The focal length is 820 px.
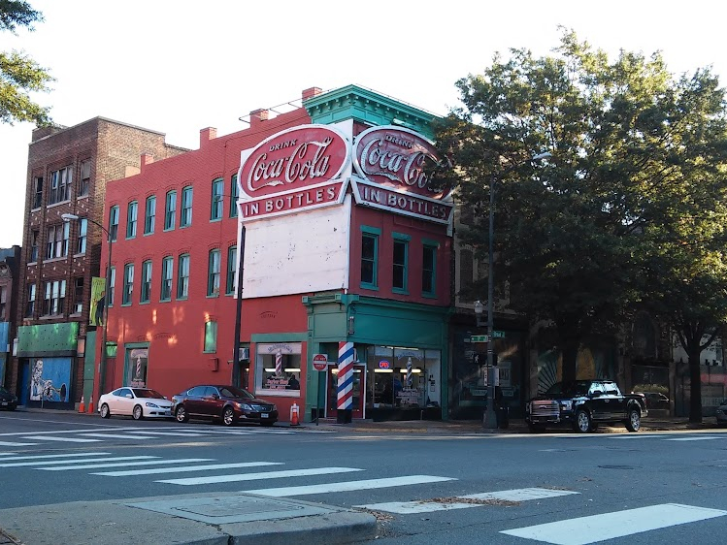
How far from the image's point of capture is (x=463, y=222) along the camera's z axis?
116 ft

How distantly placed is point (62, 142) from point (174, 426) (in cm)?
2801

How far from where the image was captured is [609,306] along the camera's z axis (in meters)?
30.6

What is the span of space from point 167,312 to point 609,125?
71.7 ft

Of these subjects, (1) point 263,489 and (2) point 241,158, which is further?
(2) point 241,158

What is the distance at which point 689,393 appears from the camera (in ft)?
153

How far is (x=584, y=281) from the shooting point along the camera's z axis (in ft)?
97.2

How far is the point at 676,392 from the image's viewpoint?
46295mm

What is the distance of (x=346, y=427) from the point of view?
91.9ft

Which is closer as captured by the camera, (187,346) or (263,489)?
(263,489)

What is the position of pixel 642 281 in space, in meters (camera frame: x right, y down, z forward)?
(9.69, 0.32, 28.76)

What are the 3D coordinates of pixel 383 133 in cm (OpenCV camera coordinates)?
(78, -539, 3165)

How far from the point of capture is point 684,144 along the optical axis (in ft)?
95.8

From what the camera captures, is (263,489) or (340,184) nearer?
(263,489)

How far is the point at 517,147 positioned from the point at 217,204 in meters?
14.1

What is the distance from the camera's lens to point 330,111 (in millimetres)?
31975

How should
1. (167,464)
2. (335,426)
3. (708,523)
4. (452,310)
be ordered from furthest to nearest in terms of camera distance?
(452,310) → (335,426) → (167,464) → (708,523)

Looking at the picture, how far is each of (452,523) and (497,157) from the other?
2449 cm

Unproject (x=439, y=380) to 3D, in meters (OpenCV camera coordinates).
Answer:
(3.09, 4.43, 33.55)

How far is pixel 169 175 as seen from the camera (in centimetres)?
4037

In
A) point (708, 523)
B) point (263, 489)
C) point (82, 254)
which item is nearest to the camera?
point (708, 523)

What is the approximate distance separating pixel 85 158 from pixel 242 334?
62.8 ft

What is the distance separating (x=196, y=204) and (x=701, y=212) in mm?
21810
